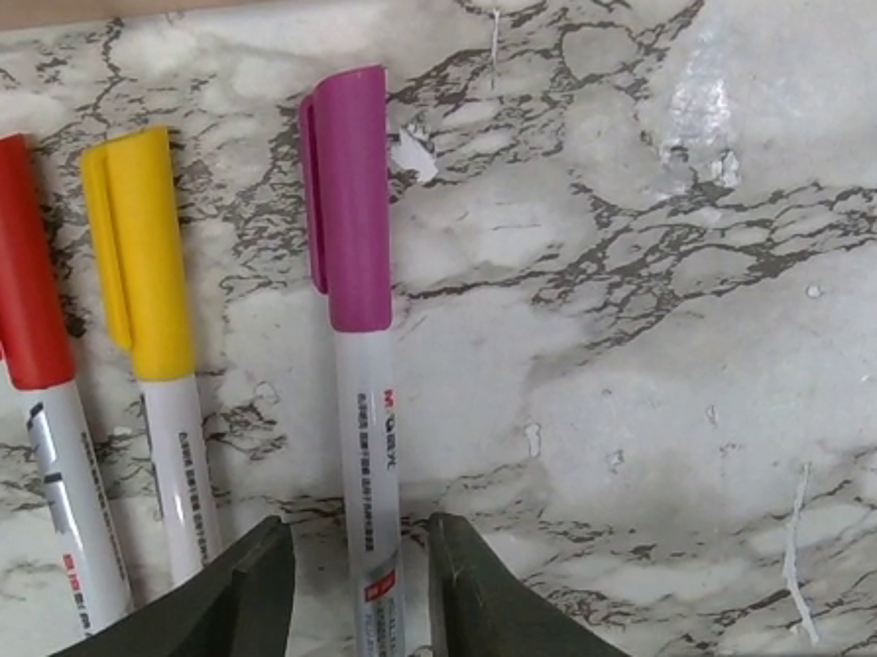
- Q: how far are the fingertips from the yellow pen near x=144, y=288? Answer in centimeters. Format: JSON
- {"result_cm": 5.9}
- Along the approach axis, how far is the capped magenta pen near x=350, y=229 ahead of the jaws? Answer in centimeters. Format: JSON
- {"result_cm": 2.6}
